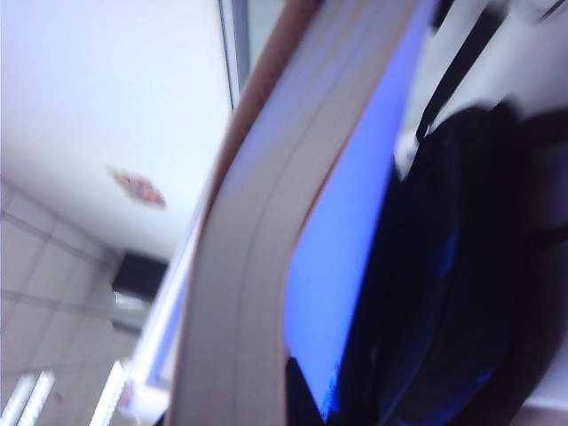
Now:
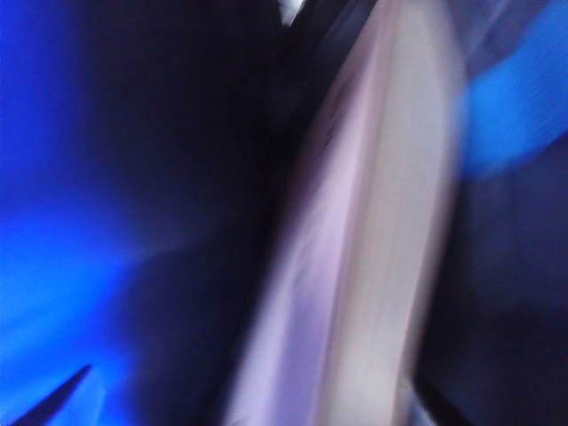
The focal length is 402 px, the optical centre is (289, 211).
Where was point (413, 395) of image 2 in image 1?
on the gripper
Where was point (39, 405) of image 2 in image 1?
on the gripper
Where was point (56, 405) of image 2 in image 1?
on the gripper
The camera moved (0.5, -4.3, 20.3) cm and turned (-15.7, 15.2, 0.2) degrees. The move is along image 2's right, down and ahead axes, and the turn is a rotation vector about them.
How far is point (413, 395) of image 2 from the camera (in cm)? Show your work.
In image 1: it moves with the camera, so can't triangulate
Estimated depth ≈ 8.6 cm
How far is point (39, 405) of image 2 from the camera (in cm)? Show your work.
In image 1: it moves with the camera, so can't triangulate
Estimated depth ≈ 7.8 cm
